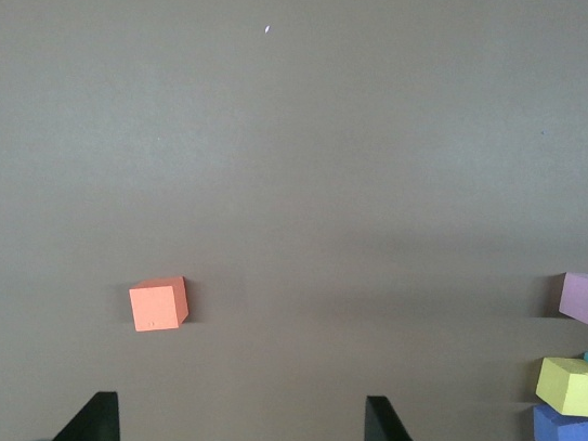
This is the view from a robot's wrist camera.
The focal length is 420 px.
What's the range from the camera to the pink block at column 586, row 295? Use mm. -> 565 millimeters
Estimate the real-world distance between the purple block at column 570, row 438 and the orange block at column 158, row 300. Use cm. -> 61.7 centimeters
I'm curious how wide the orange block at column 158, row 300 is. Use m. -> 0.076 meters
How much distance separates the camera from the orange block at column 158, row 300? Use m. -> 0.565 meters
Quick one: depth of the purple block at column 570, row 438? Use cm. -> 59.9 centimeters
